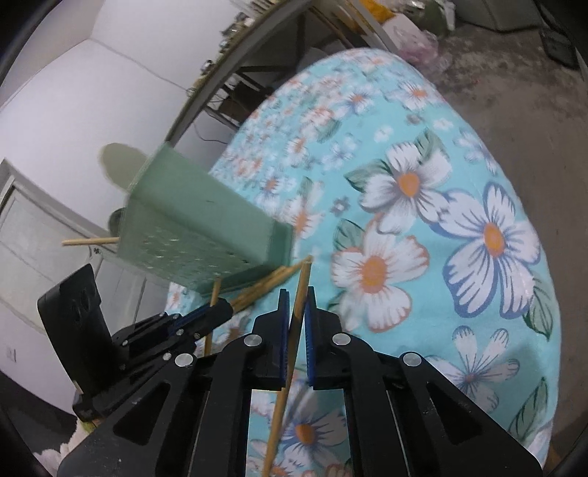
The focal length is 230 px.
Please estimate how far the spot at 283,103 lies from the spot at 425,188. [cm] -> 40.0 centimetres.
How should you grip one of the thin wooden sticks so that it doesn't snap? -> Gently, near its middle
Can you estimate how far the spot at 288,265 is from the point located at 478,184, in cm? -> 16.0 centimetres.
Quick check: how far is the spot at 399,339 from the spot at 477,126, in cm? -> 92.8 centimetres.
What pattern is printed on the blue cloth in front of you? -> Large flowers with green leaves
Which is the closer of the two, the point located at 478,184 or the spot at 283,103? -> The point located at 478,184.
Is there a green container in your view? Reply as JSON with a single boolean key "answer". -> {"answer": true}
